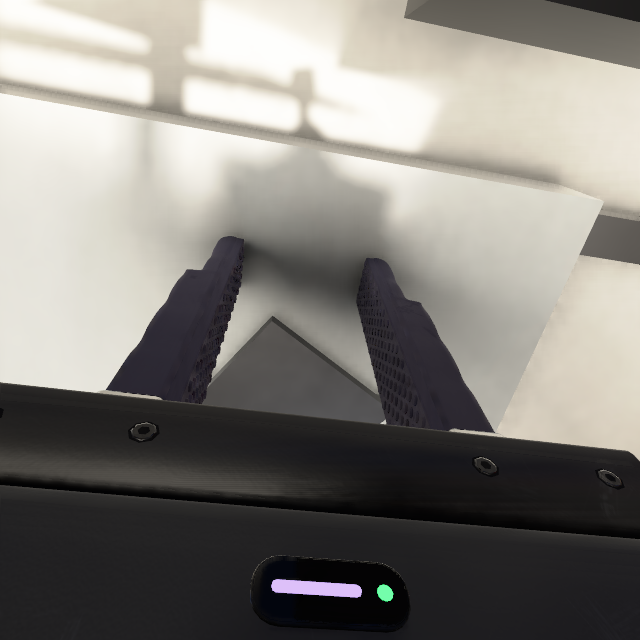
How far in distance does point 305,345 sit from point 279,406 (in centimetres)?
4.1

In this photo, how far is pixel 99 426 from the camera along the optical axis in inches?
2.73

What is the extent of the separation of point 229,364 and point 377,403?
0.08 m

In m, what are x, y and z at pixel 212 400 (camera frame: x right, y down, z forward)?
(-0.058, 0.043, 0.234)

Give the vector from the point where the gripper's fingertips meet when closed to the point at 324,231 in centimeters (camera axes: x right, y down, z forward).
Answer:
(1.0, -1.7, -0.9)

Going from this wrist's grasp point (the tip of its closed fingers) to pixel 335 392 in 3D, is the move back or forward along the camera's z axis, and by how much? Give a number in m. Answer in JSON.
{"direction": "forward", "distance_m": 0.027}

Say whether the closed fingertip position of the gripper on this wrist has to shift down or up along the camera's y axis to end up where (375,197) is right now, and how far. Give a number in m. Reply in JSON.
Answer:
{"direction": "up", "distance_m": 0.031}

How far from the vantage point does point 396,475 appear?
7.1 centimetres

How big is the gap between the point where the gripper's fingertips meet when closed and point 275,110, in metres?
0.08

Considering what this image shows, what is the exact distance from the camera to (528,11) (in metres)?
0.08

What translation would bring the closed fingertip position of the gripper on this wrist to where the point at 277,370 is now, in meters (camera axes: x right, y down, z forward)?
(-0.014, 0.050, 0.019)

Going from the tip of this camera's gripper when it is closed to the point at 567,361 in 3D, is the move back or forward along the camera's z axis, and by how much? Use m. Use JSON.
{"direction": "forward", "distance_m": 0.079}

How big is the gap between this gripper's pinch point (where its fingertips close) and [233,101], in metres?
0.09

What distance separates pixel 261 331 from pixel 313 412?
0.190 feet

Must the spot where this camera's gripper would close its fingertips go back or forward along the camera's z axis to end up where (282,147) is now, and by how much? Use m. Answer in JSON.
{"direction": "back", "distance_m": 0.026}

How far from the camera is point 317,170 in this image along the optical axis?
0.18 metres

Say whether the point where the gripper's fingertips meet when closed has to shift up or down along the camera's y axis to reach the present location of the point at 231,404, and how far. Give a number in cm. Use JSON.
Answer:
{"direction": "down", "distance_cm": 6.9}

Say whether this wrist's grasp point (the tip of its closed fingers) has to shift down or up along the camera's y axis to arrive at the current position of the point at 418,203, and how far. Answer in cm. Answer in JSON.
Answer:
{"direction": "up", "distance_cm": 2.9}

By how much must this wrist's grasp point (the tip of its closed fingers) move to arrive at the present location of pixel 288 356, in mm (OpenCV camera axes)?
(-8, 42, 15)

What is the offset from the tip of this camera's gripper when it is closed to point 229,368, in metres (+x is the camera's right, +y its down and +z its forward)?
(-0.039, 0.048, 0.017)
